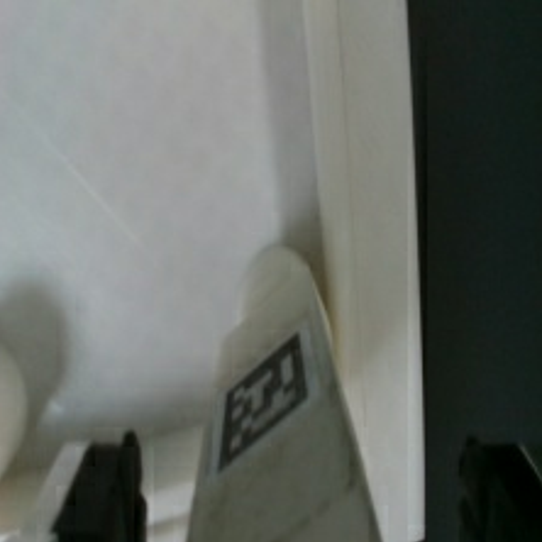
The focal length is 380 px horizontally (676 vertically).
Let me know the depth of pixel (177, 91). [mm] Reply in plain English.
The distance from the camera to pixel (177, 91) is 138 mm.

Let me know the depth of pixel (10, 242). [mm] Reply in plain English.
The distance from the camera to pixel (10, 242) is 141 mm.

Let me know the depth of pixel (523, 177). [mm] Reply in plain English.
The distance from the camera to pixel (523, 177) is 151 mm.

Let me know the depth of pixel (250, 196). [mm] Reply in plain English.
The distance from the camera to pixel (250, 196) is 144 mm.

